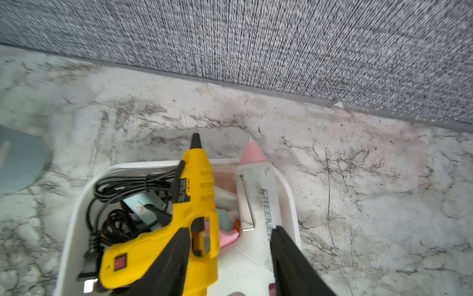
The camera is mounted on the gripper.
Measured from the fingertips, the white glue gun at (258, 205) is 68 millimeters away.
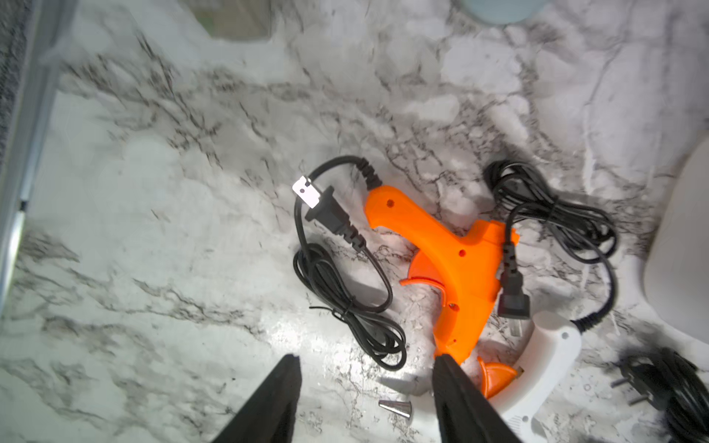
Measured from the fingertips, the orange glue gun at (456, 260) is 99 millimeters away.
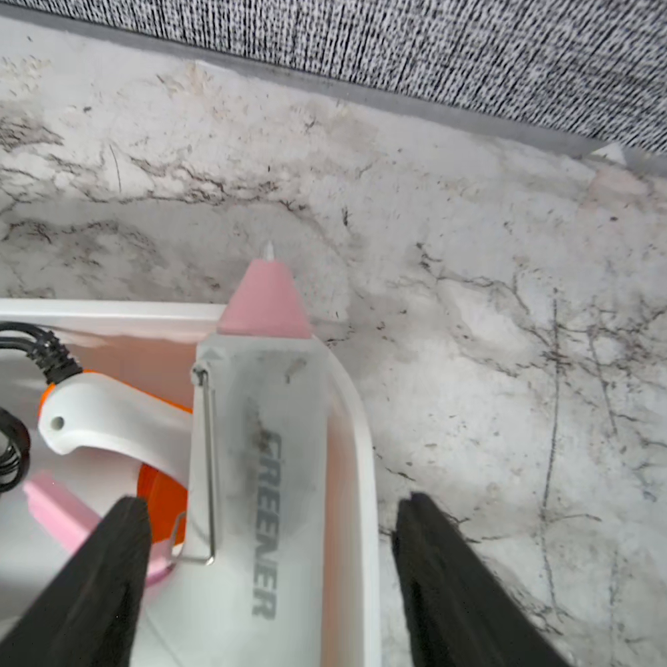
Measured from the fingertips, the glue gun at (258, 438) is 30 millimeters away.
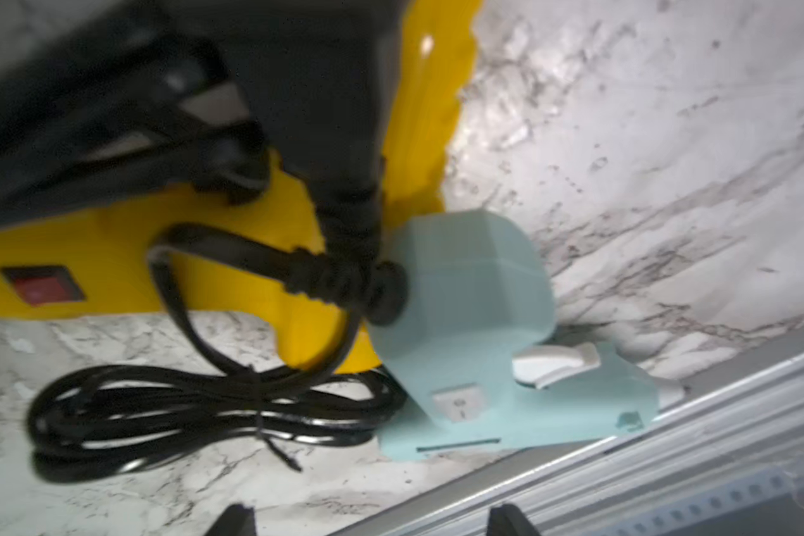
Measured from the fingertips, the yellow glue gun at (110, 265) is 76 millimeters away.
